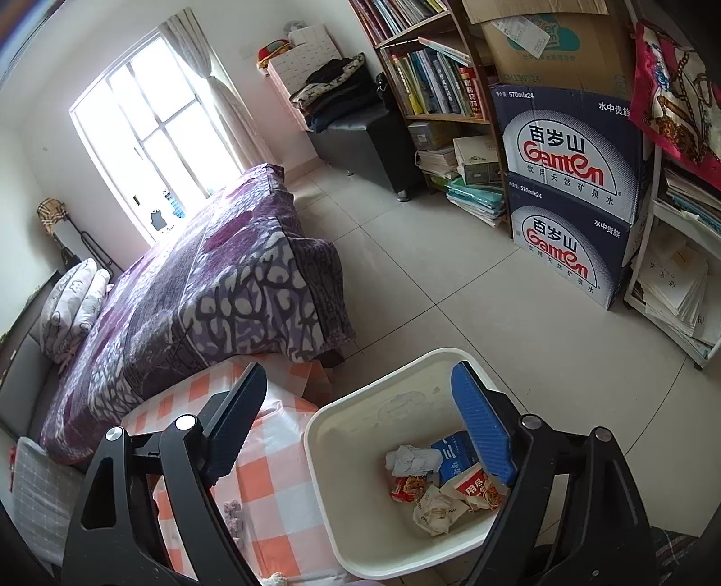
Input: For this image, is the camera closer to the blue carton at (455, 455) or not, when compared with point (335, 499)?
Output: No.
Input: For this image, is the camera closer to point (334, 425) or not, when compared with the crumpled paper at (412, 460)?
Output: Yes.
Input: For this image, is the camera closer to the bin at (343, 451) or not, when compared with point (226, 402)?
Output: No.
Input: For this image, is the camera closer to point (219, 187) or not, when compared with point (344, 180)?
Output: No.
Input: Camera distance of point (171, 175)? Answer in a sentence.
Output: Its depth is about 1.880 m.
